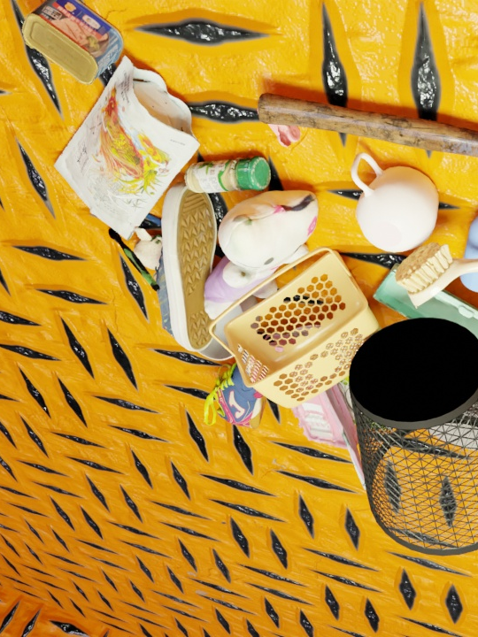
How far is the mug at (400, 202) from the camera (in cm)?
90.6
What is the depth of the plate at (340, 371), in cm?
120.3
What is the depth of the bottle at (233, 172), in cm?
100.3
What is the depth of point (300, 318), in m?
0.964
